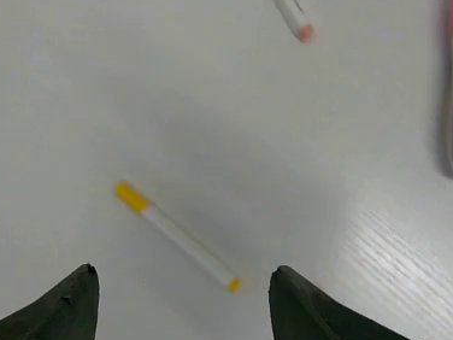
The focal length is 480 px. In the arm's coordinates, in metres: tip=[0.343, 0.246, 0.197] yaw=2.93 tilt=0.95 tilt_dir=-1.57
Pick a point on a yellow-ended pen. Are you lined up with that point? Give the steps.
Yellow-ended pen: at (129, 194)
Spot straight below the gripper: (264, 252)
Error right in the image ~ -0.103 m
Error up in the image ~ 0.044 m
Image right, in the arm's axes = (cos(yaw), sin(yaw)) = (cos(2.93), sin(2.93)) = (-0.978, 0.210)
Image up, in the arm's axes = (-sin(yaw), cos(yaw)) = (-0.210, -0.978)
Move = error right * image right + error up * image up = -0.103 * (-0.978, 0.210) + 0.044 * (-0.210, -0.978) = (0.091, -0.065) m
New position = tip + move = (0.343, 0.246) + (0.091, -0.065) = (0.434, 0.181) m
Length of the move = sqrt(0.091**2 + (-0.065)**2) = 0.112 m
Lined up (within 0.02 m)? 0.112 >= 0.02, so no
